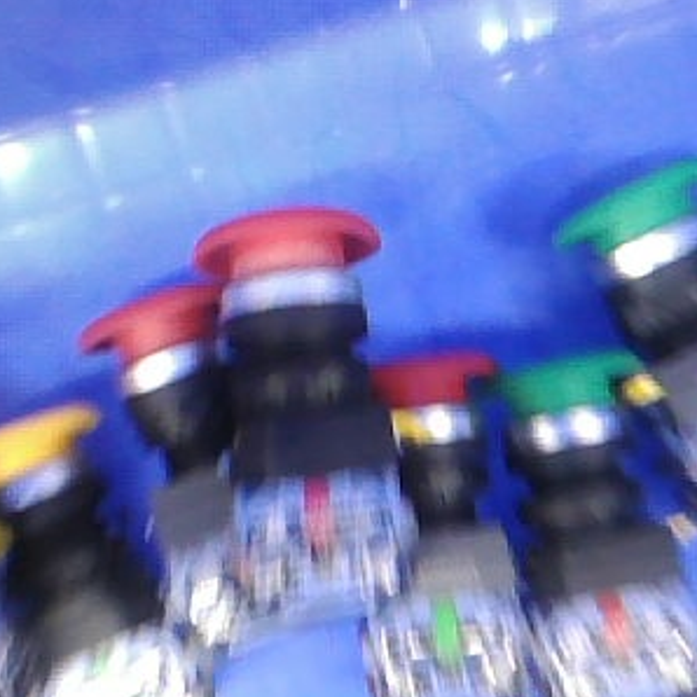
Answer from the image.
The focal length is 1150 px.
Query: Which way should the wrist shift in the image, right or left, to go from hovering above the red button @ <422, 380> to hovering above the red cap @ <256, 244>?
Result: left
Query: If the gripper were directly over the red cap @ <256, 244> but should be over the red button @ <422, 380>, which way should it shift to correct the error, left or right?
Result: right
